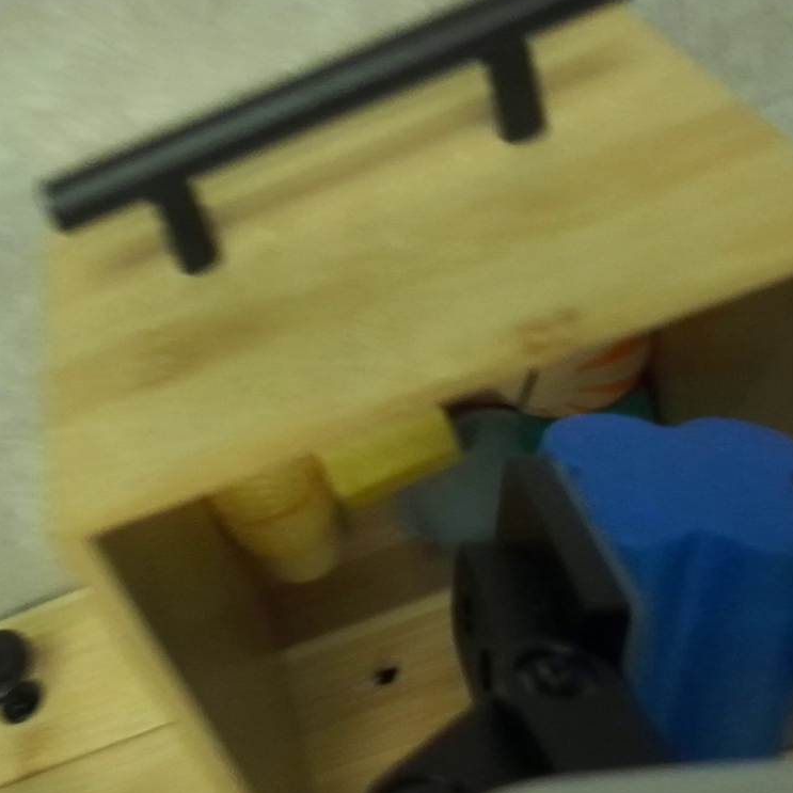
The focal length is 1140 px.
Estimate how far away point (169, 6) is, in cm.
29.7
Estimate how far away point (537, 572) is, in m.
0.139
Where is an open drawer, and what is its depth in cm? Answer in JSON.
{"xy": [474, 285], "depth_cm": 21.6}
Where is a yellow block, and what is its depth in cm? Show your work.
Location: (387, 459)
Endpoints: (331, 488), (449, 429)
Size in the image = √((449 − 331)² + (488 − 429)²) = 132 px
Actual size ≈ 4.0 cm
Distance = focal length × actual size ÷ size in the image = 1140 × 4.0 ÷ 132 = 34.5 cm
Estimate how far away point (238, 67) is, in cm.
31.1
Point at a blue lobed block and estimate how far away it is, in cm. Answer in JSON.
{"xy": [704, 561], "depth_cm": 14.7}
